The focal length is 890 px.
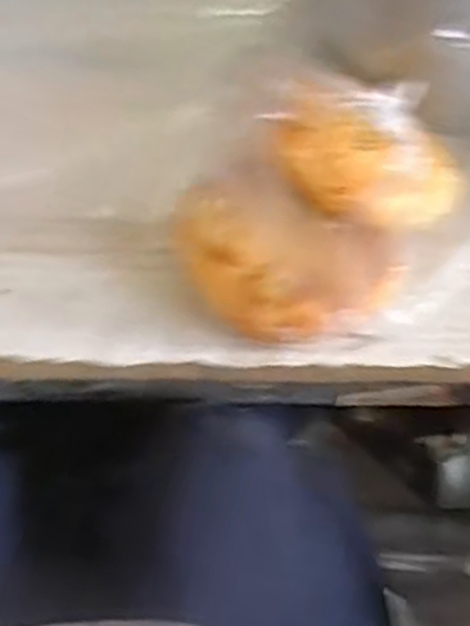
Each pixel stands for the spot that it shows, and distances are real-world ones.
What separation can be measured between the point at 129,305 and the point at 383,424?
0.62 meters

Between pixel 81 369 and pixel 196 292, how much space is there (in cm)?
6.3

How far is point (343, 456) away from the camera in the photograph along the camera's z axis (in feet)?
3.30

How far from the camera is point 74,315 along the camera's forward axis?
42.8cm

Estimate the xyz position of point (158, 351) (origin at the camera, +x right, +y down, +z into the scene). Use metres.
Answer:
(-0.034, 0.018, 0.411)

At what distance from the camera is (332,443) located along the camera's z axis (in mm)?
1002

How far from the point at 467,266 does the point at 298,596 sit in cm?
16.8

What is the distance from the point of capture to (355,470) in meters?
1.00

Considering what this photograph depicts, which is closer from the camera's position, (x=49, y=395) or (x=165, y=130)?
(x=49, y=395)

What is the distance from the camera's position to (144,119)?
0.53 meters

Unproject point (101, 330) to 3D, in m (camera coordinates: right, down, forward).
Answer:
(-0.062, 0.008, 0.422)

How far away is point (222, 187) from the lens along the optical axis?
1.324 ft

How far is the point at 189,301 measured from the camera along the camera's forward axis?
1.342ft

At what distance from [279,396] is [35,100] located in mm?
224

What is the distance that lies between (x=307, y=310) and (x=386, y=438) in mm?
646

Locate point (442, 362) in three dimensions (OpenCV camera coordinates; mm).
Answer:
(95, 23, 399)

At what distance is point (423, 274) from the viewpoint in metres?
0.41

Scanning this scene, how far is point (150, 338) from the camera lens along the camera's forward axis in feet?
1.36

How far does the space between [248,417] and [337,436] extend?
61.1 centimetres
